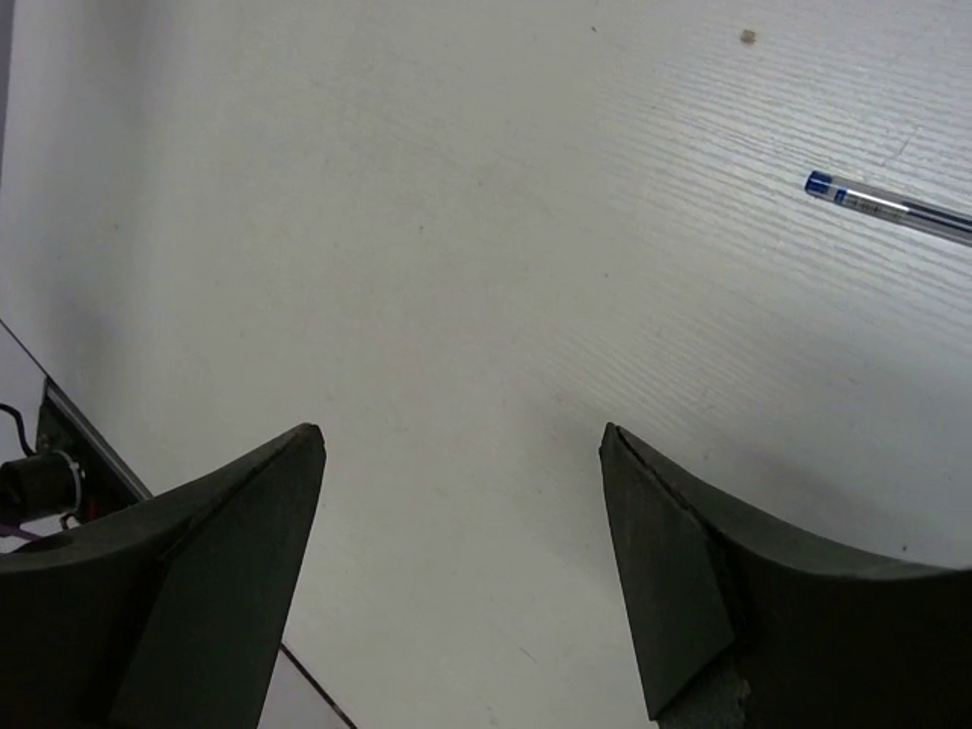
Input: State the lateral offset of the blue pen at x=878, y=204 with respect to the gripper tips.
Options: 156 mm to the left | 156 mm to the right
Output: 156 mm to the right
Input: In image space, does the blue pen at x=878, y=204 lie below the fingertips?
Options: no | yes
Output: no
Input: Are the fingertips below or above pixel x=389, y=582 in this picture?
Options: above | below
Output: above
